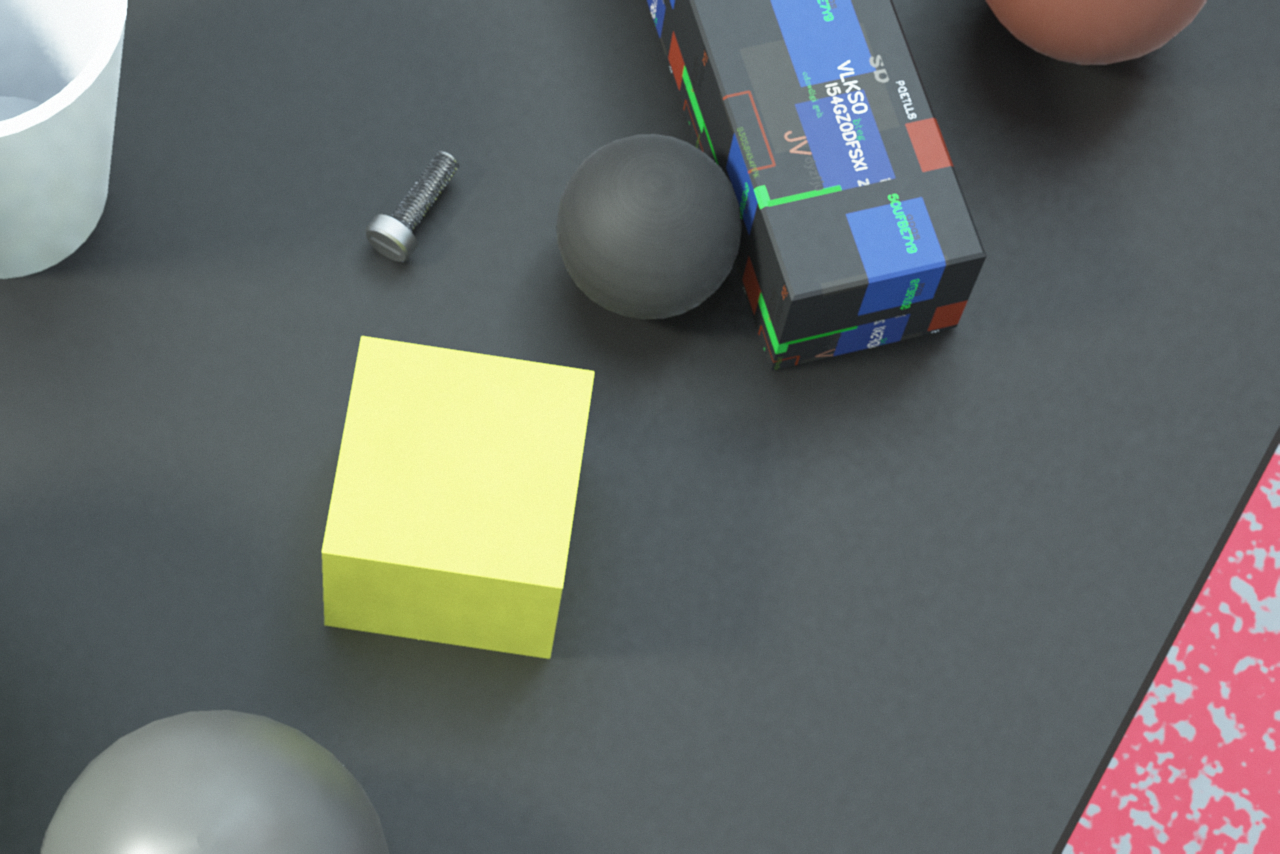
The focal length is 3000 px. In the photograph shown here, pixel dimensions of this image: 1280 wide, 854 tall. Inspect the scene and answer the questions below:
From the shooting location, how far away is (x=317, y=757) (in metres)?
0.561

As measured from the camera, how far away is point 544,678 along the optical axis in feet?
2.053

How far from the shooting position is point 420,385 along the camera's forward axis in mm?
603

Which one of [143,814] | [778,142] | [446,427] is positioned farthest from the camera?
[778,142]

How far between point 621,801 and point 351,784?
0.240 ft

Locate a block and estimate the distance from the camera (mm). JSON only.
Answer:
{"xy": [454, 497], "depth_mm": 594}

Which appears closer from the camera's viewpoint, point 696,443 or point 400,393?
point 400,393

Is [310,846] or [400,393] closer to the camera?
[310,846]

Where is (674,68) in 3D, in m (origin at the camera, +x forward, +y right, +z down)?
(0.681, 0.008, -0.081)

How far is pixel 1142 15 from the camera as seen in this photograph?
65.7cm

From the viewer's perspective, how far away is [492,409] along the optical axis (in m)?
0.603

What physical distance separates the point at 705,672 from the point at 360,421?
0.092m

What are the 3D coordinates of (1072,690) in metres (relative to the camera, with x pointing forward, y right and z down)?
(0.634, 0.091, 0.056)

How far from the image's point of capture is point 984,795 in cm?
62.4

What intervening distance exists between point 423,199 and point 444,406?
0.240 feet

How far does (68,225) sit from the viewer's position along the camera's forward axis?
0.639 m

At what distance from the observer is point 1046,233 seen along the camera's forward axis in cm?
67.8

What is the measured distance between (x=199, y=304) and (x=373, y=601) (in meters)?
0.087
